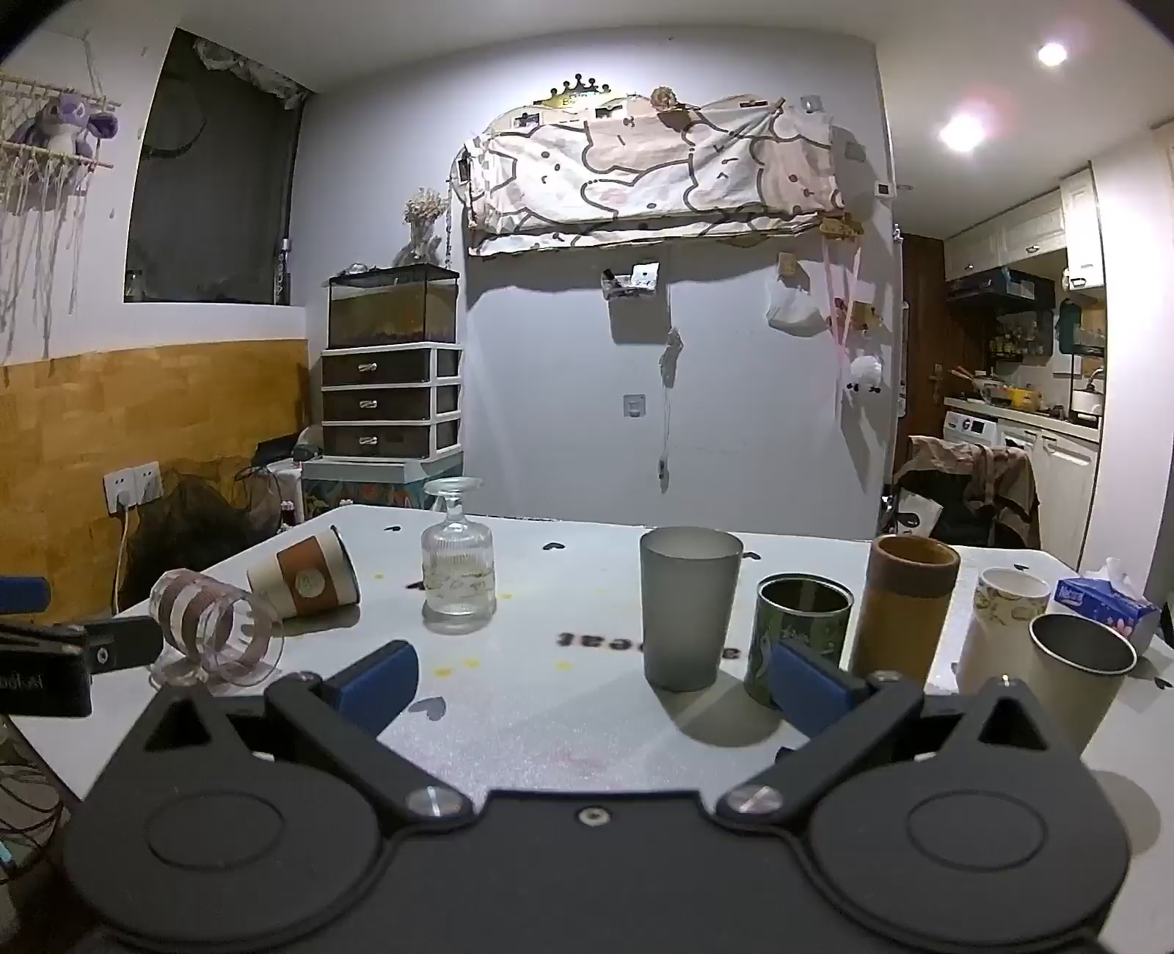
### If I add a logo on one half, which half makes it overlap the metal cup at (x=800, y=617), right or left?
Right.

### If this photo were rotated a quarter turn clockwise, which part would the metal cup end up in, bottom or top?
Bottom.

